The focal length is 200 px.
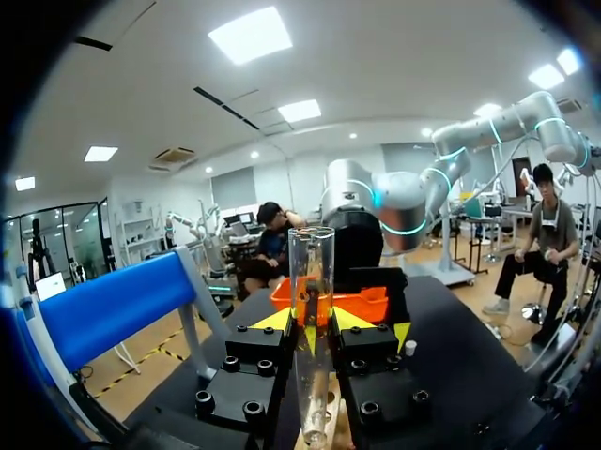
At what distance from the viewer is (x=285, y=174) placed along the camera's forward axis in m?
5.29

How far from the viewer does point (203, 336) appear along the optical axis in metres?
1.59

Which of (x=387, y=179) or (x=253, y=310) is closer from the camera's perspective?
(x=387, y=179)

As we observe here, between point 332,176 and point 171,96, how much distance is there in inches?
96.39

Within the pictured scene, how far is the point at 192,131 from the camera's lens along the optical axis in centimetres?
250.2

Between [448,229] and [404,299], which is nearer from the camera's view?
[404,299]

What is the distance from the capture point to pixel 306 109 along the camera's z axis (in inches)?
104.86

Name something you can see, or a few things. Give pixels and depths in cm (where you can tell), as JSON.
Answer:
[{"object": "orange bin", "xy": [368, 301]}, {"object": "small white stopper", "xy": [409, 347], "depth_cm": 29.6}, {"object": "dark counter", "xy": [459, 375]}]

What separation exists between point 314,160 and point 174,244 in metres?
4.28

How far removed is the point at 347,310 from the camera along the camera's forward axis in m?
0.44

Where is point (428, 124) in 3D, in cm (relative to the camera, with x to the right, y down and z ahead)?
(252.1, -236.1, 322.1)

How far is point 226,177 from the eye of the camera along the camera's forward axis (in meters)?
5.56

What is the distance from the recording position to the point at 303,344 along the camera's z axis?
0.09m

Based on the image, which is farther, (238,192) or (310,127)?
(238,192)

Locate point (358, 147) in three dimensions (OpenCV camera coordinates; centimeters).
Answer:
(127.9, -233.0, 487.0)

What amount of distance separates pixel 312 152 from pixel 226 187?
9.113ft

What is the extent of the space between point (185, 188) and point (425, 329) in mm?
6073

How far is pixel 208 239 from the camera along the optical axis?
2.59m
